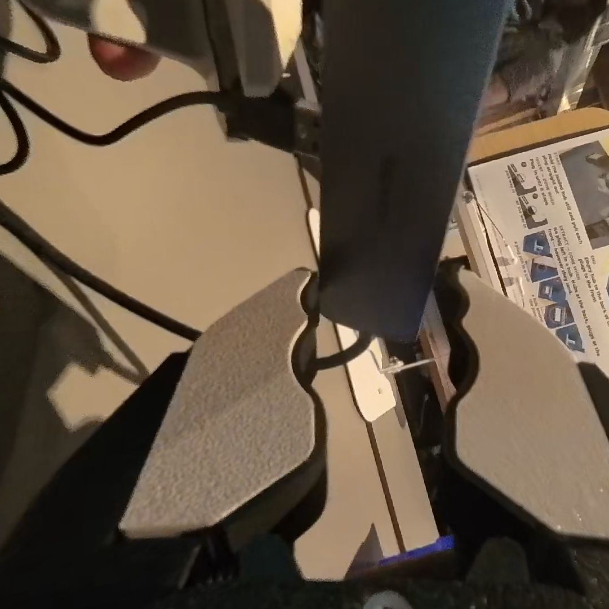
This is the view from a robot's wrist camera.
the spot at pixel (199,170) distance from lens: 29.7 centimetres
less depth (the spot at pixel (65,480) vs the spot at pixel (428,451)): The spot at pixel (65,480)
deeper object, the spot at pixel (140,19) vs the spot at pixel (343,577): The spot at pixel (343,577)
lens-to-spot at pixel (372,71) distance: 8.5 centimetres
